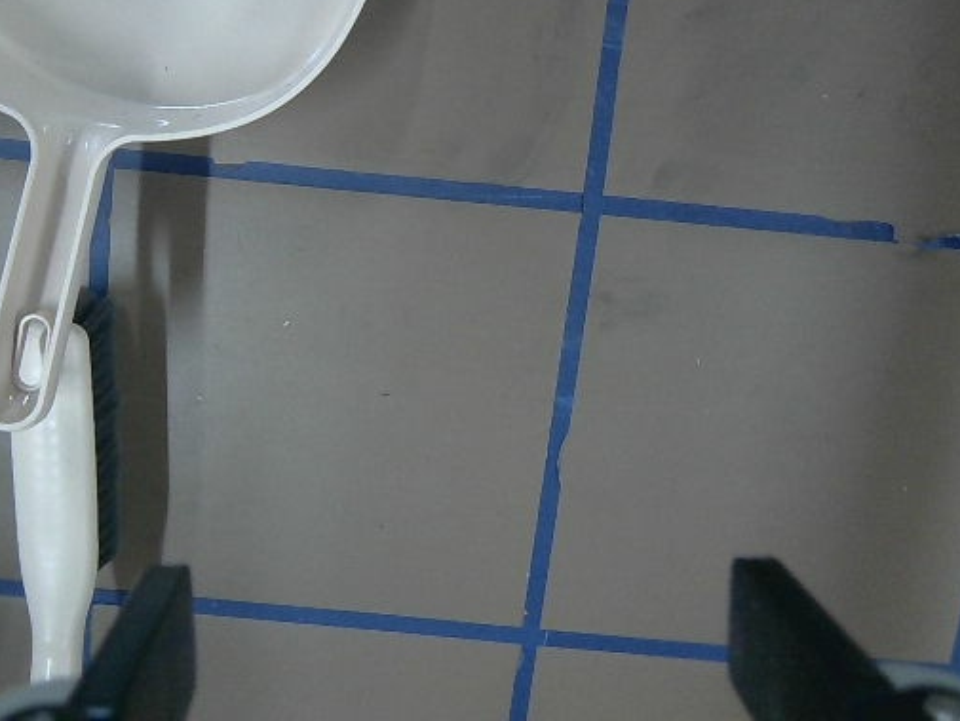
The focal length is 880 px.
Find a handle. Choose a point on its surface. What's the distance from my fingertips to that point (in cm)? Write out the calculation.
Where the fingertips would meet: at (460, 588), depth ≈ 16.0 cm
Handle: at (44, 263), depth ≈ 37.5 cm
Forward = object depth − fingertip depth = 37.5 − 16.0 = 21.5 cm
Right of the fingertips ≈ -16.3 cm
Down from the fingertips ≈ -5.8 cm
Total distance = √(forward² + right² + down²) = √(21.5² + (-16.3)² + (-5.8)²) = 27.6 cm
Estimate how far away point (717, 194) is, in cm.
43.8
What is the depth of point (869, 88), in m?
0.429
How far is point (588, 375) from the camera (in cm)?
45.5
